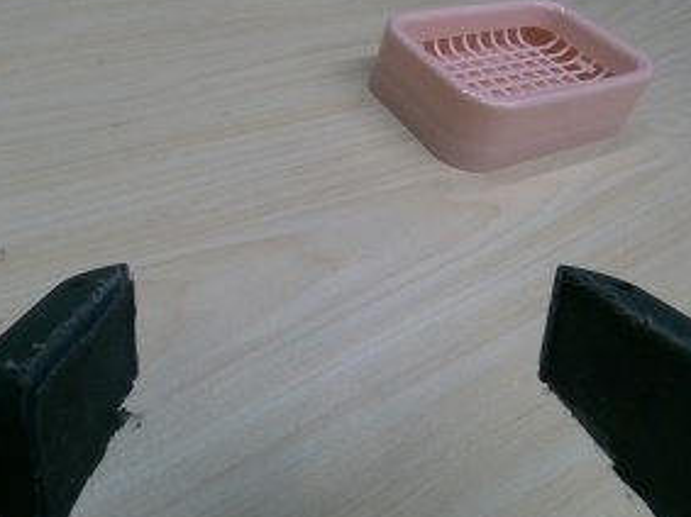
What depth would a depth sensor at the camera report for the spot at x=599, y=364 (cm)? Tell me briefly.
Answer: It's 8.6 cm away.
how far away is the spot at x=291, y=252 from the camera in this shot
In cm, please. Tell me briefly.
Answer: Somewhere near 19.3 cm.
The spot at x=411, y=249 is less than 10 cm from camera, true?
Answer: No.
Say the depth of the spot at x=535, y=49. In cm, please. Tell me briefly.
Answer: Somewhere near 29.7 cm.
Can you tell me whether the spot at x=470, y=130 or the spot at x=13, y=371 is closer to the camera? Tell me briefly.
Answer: The spot at x=13, y=371, I think.
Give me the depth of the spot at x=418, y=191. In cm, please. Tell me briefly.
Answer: Approximately 23.0 cm.
